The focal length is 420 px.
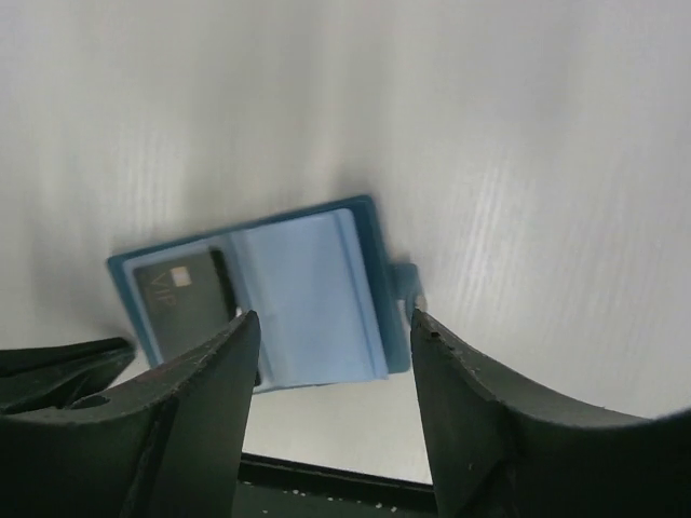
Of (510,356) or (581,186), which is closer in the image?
(581,186)

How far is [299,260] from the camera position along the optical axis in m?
0.240

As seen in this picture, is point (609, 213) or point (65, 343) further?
point (65, 343)

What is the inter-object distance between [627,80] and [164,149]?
0.789 feet

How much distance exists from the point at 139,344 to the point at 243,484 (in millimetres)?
115

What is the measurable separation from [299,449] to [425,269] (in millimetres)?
143

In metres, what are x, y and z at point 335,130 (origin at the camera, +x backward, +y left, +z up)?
(-0.222, 0.005, 0.070)

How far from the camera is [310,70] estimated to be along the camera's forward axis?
0.216 metres

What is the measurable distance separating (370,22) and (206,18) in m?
0.084

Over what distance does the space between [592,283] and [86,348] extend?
0.910 ft

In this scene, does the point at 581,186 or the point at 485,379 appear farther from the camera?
the point at 581,186

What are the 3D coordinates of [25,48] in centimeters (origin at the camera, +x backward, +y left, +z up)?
(-22.8, 17.4, 11.7)

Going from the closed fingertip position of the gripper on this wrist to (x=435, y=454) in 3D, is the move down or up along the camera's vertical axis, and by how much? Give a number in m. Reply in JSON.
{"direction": "down", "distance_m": 0.031}

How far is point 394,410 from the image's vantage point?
0.258 meters

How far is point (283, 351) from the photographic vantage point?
25.5 centimetres

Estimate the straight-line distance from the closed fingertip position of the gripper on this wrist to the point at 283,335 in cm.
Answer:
11.1

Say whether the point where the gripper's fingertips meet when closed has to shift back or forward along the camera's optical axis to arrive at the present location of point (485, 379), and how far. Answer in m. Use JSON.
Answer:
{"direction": "back", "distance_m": 0.061}

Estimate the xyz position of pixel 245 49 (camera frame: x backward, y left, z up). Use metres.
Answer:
(-0.217, 0.052, 0.110)

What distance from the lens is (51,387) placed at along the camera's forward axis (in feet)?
0.639

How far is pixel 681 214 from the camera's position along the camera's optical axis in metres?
0.214

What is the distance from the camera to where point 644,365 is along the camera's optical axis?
9.27 inches

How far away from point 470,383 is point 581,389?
0.199 meters

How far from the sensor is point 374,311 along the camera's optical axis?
24.1 centimetres

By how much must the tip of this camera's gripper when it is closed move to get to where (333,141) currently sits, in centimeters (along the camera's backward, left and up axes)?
(-7.5, 0.3, 8.4)

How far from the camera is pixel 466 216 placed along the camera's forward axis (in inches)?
8.89

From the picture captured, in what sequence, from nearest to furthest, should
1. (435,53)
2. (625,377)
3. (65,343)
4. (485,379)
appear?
(485,379) → (435,53) → (625,377) → (65,343)

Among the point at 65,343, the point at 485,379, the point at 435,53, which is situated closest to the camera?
the point at 485,379
